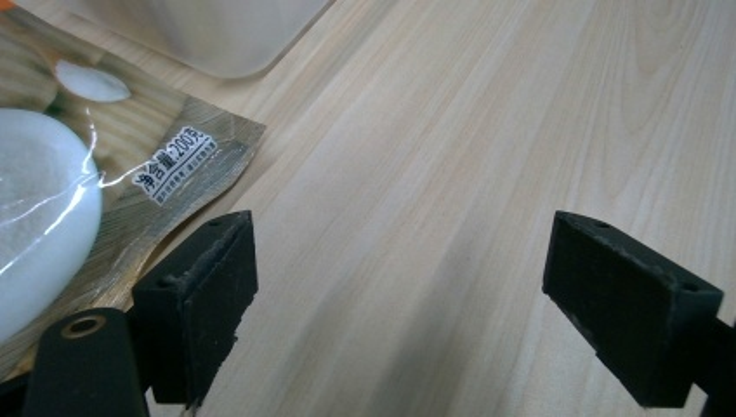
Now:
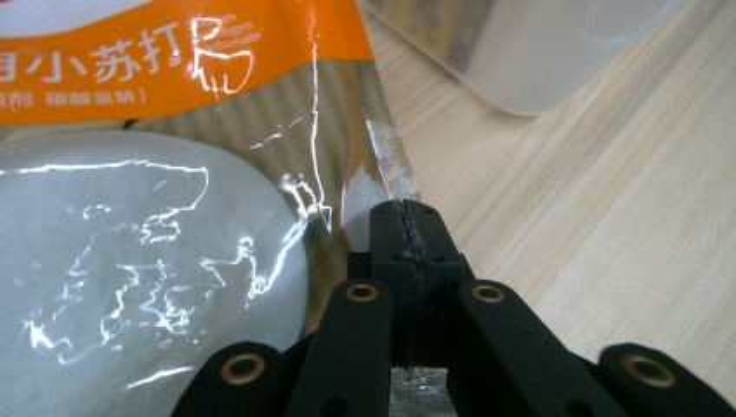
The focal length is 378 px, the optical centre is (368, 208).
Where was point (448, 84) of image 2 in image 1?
[183, 70]
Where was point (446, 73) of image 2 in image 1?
[180, 63]
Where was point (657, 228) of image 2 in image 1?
[369, 139]
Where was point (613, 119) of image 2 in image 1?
[333, 63]
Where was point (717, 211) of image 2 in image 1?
[423, 113]
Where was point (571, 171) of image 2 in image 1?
[293, 112]
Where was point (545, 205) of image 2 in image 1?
[268, 144]
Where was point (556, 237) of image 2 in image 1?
[277, 167]
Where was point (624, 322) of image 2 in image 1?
[337, 220]
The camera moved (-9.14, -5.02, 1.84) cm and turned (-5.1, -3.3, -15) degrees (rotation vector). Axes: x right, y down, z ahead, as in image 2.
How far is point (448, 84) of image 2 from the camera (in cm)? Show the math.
Match in image 1: (183, 70)
Lens distortion: small
Corrected for the turn = (183, 70) rotated by (5.1, 3.3, 15) degrees = (249, -7)
Disparity in x = 249 − 448 = -199 px
Pixels from centre = 249 − 368 = -119 px
Depth = (focal length × move right − pixels from centre × move ahead) ÷ disparity = (378 × (-9.14) − (-119) × 1.84) ÷ (-199) = (-3454.92 − (-218.96)) ÷ (-199) = -3235.96 ÷ (-199) = 16.3 cm
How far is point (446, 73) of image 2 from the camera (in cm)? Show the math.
Match in image 1: (180, 63)
Lens distortion: small
Corrected for the turn = (180, 63) rotated by (5.1, 3.3, 15) degrees = (247, -15)
Disparity in x = 247 − 446 = -199 px
Pixels from centre = 247 − 368 = -121 px
Depth = (focal length × move right − pixels from centre × move ahead) ÷ disparity = (378 × (-9.14) − (-121) × 1.84) ÷ (-199) = (-3454.92 − (-222.64)) ÷ (-199) = -3232.28 ÷ (-199) = 16.2 cm
